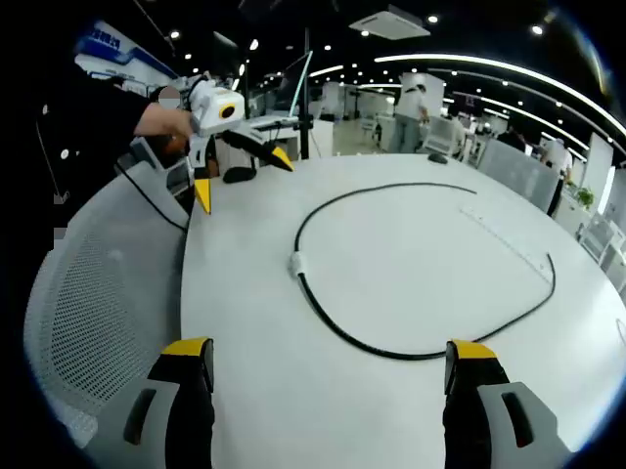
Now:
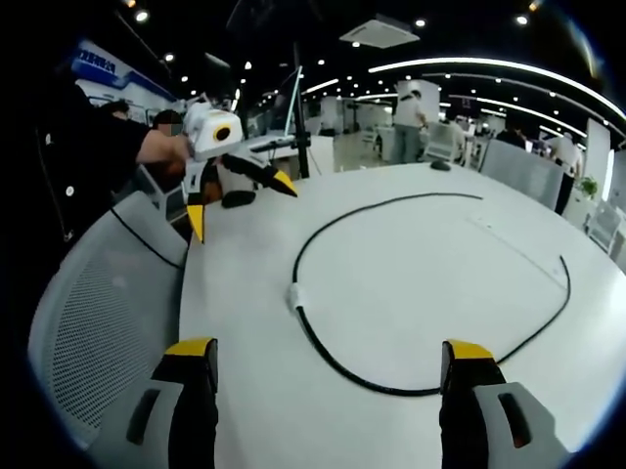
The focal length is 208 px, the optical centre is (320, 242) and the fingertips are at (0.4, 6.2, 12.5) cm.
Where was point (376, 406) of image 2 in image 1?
[372, 368]
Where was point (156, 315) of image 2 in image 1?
[159, 283]
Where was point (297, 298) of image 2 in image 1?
[298, 265]
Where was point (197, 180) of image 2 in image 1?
[201, 155]
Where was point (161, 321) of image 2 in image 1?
[164, 287]
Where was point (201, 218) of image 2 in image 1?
[207, 190]
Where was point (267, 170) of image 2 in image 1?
[266, 146]
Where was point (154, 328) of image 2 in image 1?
[156, 295]
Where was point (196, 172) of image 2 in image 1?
[200, 147]
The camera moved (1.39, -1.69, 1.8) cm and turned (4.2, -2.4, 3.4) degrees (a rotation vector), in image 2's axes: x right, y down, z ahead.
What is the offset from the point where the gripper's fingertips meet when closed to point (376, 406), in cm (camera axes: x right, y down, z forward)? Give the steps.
Same point in image 1: (372, 368)
Lens distortion: too large to triangulate
Depth by eye ≈ 13.4 cm
Right of the camera ≈ 4.9 cm
Down from the camera ≈ 14.4 cm
From the fingertips = (right, down, depth) - fingertips = (4.9, 14.4, 13.4) - (0.4, 6.2, 12.5) = (4.5, 8.2, 0.9) cm
Between the fingers? no
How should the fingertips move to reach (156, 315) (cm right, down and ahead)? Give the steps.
Same point in image 1: (159, 283)
Lens distortion: too large to triangulate
Depth by eye ≈ 20.4 cm
Right of the camera ≈ -22.2 cm
Down from the camera ≈ 9.9 cm
From the fingertips = (right, down, depth) - fingertips = (-22.2, 9.9, 20.4) - (0.4, 6.2, 12.5) = (-22.6, 3.7, 7.9) cm
Between the fingers? no
